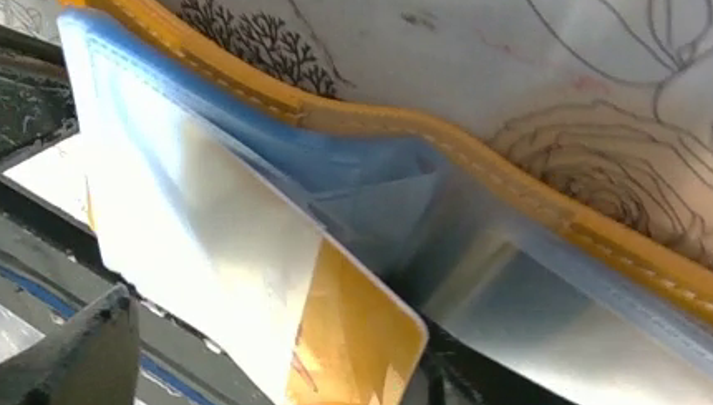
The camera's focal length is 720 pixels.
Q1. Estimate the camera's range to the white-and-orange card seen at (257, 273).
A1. Its depth is about 12.9 cm.

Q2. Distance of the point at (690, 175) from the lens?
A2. It's 10.0 cm away.

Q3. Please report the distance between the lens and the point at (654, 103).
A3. Depth: 9.5 cm.

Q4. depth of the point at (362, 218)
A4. Approximately 12.0 cm.

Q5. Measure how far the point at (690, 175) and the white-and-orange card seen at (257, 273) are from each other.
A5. 7.0 cm

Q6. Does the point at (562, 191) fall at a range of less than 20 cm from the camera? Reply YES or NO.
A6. YES.

